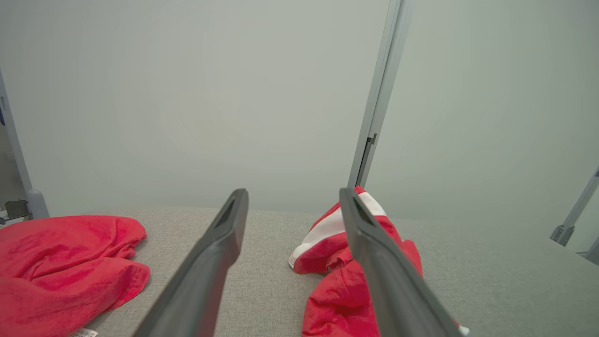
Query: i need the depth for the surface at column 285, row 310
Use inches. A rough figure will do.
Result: 10 inches
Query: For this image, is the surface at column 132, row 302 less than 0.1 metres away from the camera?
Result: no
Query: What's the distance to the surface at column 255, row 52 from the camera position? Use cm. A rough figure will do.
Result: 58 centimetres
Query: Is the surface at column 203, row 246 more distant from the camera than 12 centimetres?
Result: no
